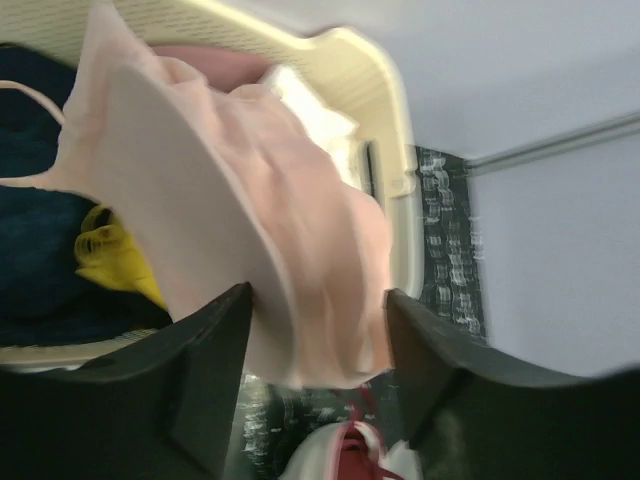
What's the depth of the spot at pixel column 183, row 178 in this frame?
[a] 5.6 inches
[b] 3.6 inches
a
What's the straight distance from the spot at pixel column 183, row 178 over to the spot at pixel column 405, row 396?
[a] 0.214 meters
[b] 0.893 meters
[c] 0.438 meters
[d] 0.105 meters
d
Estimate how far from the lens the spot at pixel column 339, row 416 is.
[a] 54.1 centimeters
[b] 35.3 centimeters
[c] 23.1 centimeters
a
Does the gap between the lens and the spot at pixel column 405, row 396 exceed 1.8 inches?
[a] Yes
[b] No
a
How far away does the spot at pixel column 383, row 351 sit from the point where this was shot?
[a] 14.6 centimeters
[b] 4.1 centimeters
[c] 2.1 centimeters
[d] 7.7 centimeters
a
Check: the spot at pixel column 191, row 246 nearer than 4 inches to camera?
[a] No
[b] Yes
a
